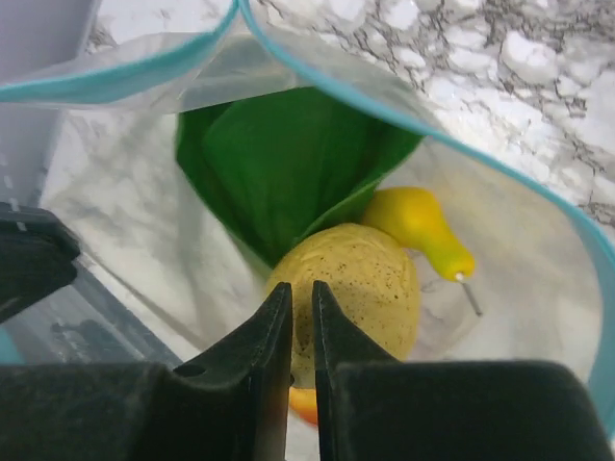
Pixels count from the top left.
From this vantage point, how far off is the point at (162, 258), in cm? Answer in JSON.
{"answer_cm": 40.3}
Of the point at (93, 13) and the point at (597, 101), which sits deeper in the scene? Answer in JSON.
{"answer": "point at (93, 13)"}
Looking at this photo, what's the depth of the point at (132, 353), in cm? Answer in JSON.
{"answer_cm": 43.5}
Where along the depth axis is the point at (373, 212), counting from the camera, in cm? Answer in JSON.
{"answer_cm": 23.9}
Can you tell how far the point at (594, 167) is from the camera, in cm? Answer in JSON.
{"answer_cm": 24.1}
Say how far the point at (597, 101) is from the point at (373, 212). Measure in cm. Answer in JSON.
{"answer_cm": 15.1}
